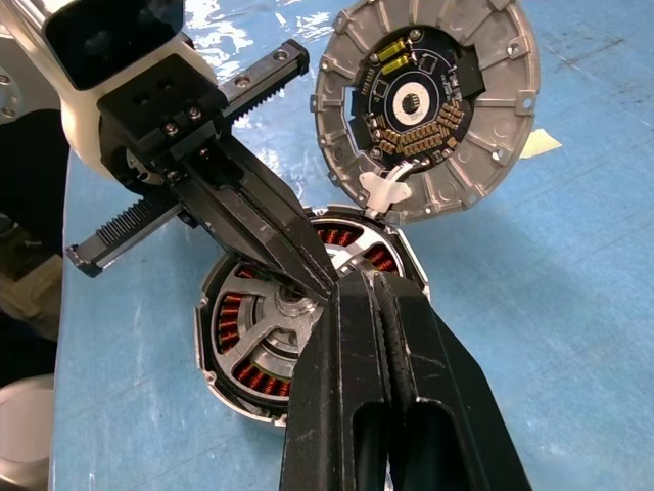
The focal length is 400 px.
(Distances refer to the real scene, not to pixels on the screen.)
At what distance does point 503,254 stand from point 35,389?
35.5 centimetres

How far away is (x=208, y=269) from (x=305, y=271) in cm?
9.7

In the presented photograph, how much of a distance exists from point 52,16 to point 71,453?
0.168 m

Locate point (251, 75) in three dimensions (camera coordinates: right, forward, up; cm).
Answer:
(-2.9, 16.5, 7.0)

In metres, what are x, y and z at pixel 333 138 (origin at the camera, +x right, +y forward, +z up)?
(0.005, 0.171, 0.046)

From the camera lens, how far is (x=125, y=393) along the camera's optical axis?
0.184 m

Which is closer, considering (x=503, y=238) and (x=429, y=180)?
(x=429, y=180)

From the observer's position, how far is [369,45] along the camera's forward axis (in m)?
0.155

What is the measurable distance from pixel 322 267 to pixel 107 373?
0.416ft

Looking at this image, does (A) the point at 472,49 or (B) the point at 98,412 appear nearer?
(A) the point at 472,49

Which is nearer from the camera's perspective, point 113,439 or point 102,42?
point 102,42

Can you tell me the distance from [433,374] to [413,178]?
0.347 ft

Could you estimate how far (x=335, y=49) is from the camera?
16.0 cm

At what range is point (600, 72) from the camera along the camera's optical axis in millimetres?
259

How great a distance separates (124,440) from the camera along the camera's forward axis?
0.558 feet

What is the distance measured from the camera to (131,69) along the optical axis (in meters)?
0.140

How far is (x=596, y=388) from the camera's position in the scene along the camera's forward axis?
0.480ft

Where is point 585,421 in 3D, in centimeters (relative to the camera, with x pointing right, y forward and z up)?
(9.3, 14.1, -6.1)

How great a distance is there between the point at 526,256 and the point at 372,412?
0.507ft

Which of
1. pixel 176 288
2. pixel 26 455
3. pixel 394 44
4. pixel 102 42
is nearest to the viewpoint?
pixel 102 42

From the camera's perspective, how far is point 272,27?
408mm

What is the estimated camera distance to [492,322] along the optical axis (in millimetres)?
170

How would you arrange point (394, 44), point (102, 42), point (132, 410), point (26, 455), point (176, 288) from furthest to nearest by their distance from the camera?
point (26, 455) → point (176, 288) → point (132, 410) → point (394, 44) → point (102, 42)
